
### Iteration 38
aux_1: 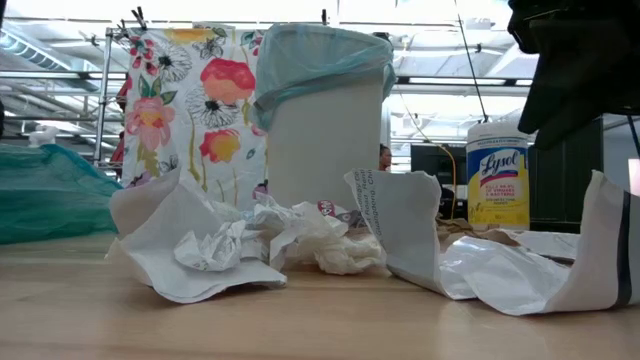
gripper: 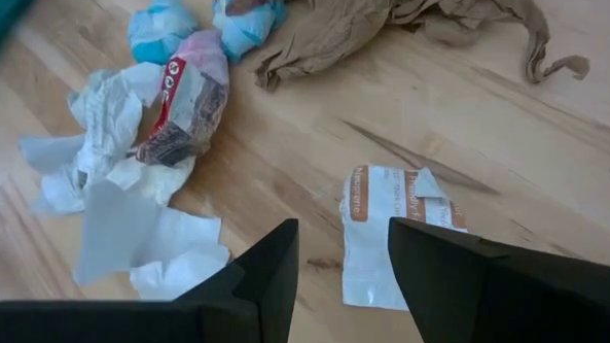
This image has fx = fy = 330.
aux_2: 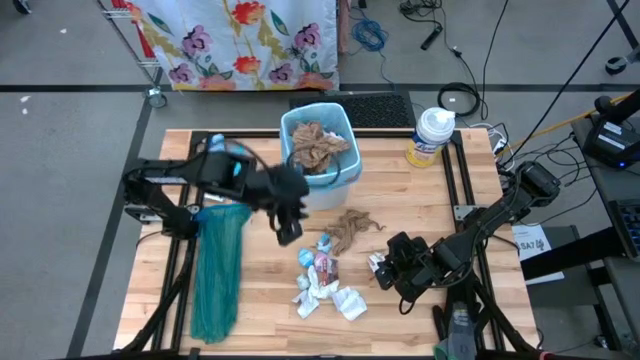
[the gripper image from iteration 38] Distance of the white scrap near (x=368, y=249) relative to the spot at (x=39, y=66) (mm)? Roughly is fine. 370mm
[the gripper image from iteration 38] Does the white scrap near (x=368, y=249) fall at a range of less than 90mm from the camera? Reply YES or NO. NO

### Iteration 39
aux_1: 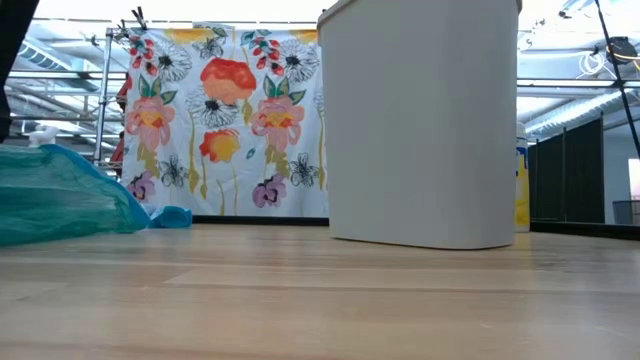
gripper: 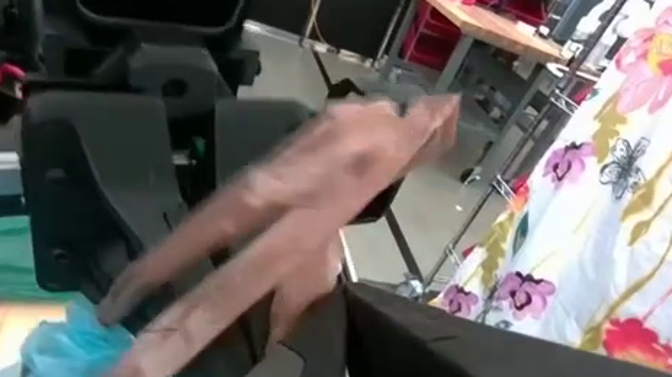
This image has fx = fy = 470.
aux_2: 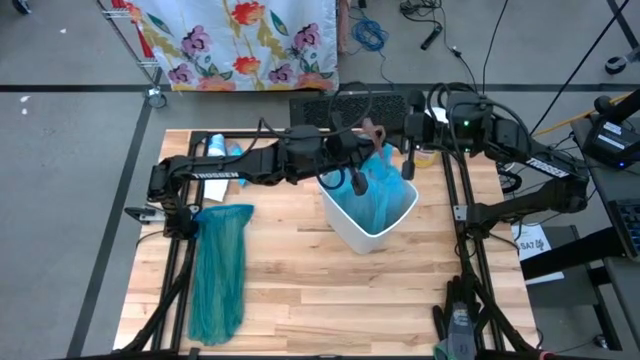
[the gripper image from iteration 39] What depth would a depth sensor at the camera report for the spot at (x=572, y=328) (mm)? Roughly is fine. 1286mm
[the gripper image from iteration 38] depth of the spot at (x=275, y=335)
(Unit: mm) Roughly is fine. 76mm
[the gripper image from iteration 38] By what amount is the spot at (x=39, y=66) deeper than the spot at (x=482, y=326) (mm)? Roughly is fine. 286mm
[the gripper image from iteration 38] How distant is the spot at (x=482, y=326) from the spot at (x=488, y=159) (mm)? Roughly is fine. 155mm
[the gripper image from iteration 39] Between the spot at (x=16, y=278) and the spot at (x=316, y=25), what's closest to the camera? the spot at (x=16, y=278)
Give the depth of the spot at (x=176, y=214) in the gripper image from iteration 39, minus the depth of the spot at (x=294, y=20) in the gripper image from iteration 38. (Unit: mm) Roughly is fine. -138mm
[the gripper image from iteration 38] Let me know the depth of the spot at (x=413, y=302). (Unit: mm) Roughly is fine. 82mm
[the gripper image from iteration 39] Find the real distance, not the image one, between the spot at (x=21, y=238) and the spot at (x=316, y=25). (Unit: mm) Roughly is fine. 4472mm
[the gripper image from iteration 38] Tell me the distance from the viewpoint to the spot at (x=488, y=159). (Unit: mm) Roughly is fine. 183mm
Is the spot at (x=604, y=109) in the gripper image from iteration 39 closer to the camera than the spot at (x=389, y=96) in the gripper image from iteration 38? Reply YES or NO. NO
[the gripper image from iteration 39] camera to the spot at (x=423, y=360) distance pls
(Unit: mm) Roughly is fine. 65mm
